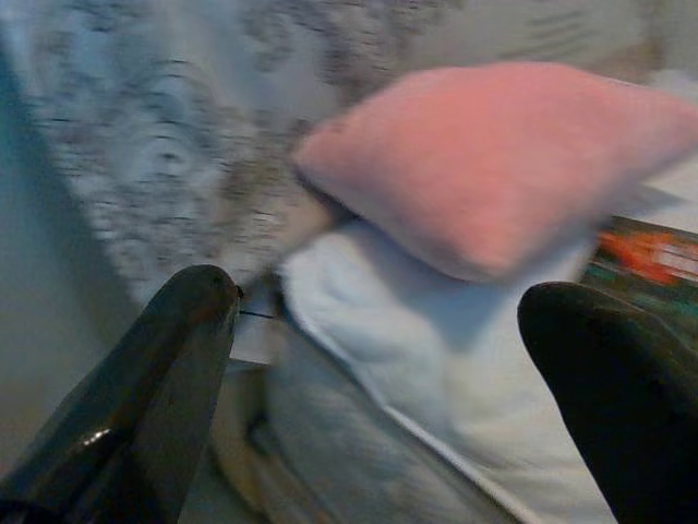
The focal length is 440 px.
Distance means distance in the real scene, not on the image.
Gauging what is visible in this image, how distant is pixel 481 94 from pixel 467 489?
13.02 inches

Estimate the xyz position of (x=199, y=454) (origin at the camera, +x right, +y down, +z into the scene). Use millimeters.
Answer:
(-27, 35, 80)

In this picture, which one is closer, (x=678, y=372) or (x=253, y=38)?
(x=678, y=372)

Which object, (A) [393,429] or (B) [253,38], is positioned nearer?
(A) [393,429]

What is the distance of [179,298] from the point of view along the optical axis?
0.265ft

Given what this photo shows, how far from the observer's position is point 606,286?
380mm

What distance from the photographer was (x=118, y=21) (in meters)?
0.345

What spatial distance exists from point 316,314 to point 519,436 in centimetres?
18.7

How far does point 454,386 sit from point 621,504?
26.9cm

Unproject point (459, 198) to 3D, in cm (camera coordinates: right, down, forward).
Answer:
(8.2, -4.5, 32.4)

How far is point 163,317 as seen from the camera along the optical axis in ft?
0.245

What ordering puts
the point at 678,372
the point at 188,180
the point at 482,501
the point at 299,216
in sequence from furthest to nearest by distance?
the point at 299,216, the point at 188,180, the point at 482,501, the point at 678,372

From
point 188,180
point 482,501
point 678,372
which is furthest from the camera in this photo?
point 188,180

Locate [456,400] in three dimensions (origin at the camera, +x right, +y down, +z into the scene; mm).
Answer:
(81, 104, 329)

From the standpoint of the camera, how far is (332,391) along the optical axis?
0.397m

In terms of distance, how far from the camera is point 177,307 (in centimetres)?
7.8

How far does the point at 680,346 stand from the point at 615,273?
37.6 cm

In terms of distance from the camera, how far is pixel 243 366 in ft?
1.536

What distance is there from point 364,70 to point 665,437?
1.735ft

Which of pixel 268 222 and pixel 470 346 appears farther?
pixel 268 222

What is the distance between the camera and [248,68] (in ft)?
1.401

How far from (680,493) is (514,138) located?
345 mm

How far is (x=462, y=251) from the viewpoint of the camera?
0.308m
